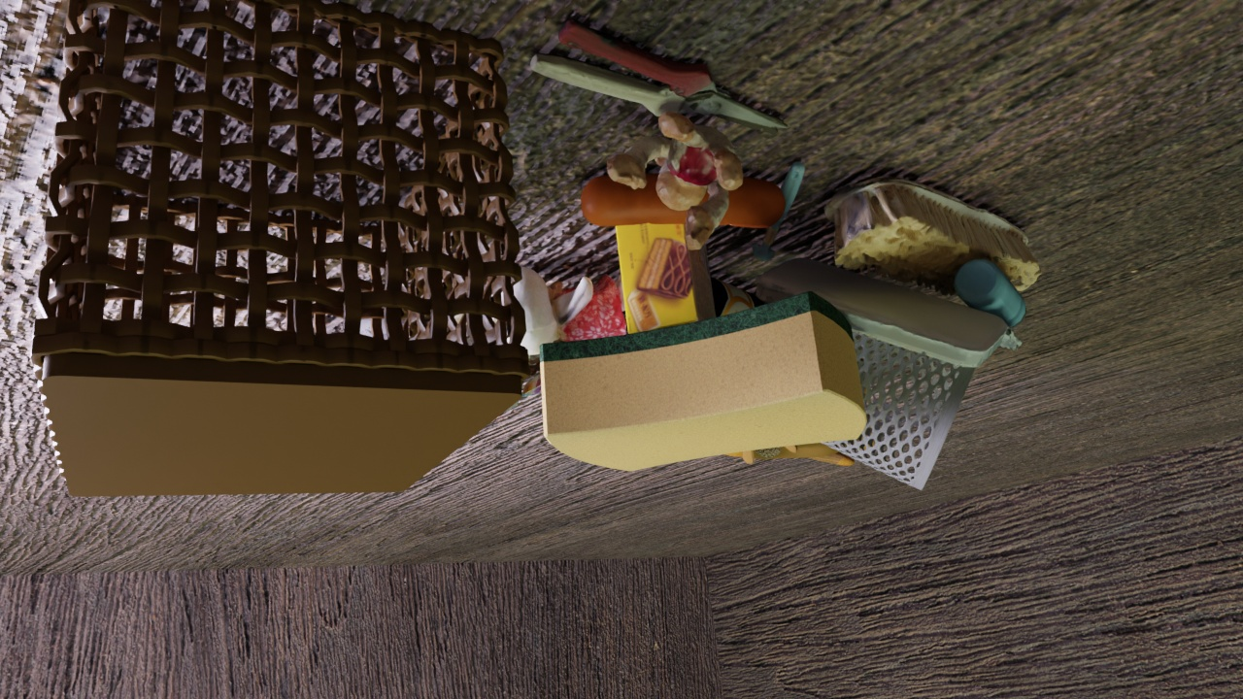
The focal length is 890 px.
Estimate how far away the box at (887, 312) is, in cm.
80.7
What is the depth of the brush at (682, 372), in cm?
74.8
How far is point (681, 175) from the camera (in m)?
0.577
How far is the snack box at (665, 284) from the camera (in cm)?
75.9
